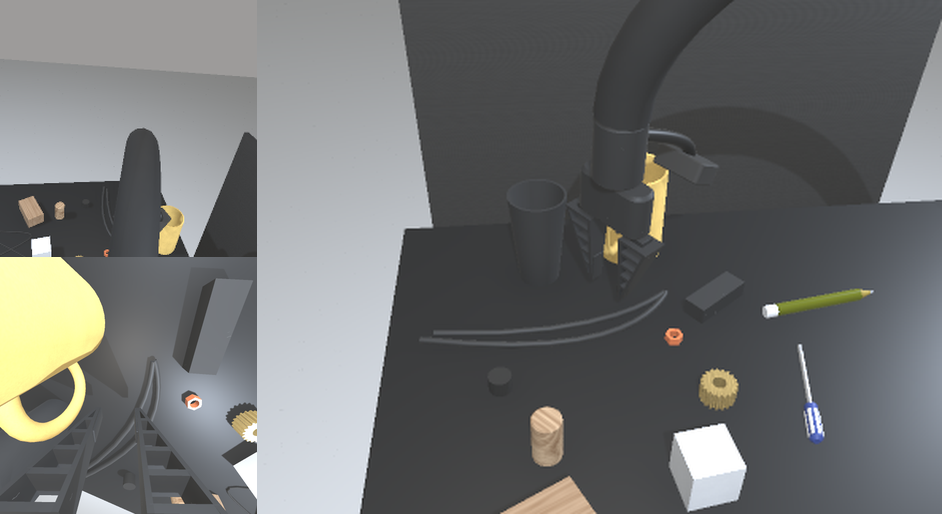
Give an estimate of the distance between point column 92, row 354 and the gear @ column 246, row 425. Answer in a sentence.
Between point column 92, row 354 and the gear @ column 246, row 425, the distance is 20cm.

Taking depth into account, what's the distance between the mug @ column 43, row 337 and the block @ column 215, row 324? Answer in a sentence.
Between the mug @ column 43, row 337 and the block @ column 215, row 324, the distance is 12cm.

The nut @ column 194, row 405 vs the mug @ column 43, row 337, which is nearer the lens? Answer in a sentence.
The nut @ column 194, row 405 and the mug @ column 43, row 337 differ in depth, and the closer of them is the mug.

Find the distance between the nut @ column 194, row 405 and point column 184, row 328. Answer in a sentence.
The distance of the nut @ column 194, row 405 from point column 184, row 328 is about 9cm.

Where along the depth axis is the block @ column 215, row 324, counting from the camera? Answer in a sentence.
From the lens, the block @ column 215, row 324 is about 10cm away.

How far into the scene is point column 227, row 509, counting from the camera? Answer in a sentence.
The camera is separated from point column 227, row 509 by 26cm.

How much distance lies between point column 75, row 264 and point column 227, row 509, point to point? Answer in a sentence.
The direct distance between point column 75, row 264 and point column 227, row 509 works out to 48cm.

